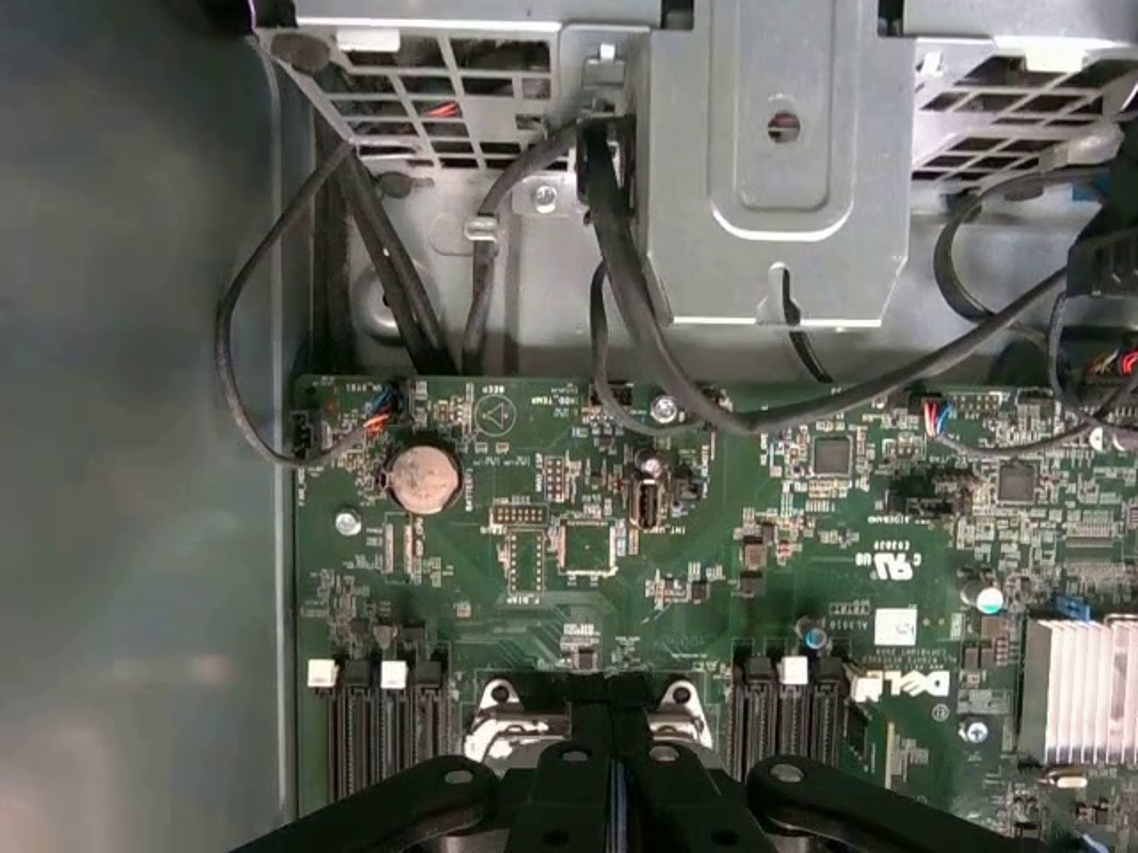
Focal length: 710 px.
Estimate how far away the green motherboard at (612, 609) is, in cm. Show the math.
Actual size ~ 25.3 cm
Edges: (295, 603), (1101, 619)
Size in the image = sqrt((1101 - 295)**2 + (619 - 603)**2) = 806 px
Depth = focal length * actual size / size in the image = 710 * 25.3 / 806 = 22.3 cm
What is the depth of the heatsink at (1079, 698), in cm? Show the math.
Actual size ~ 4.4 cm
Edges: (1079, 622), (1079, 763)
Size in the image = 763 - 622 = 141 px
Depth = focal length * actual size / size in the image = 710 * 4.4 / 141 = 22.2 cm
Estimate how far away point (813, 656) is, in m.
0.21
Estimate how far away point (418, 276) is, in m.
0.22
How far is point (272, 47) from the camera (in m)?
0.14
